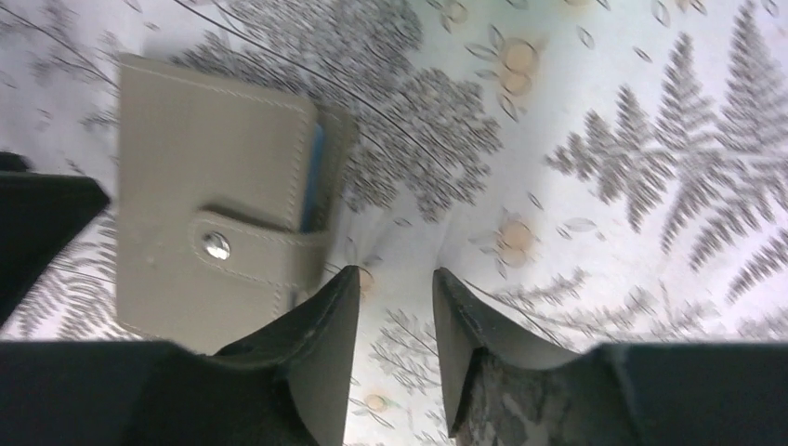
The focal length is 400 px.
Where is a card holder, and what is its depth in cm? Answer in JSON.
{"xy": [217, 253], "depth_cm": 13.6}
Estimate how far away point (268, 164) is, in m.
0.127
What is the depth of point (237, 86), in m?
0.122
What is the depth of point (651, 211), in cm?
13.6
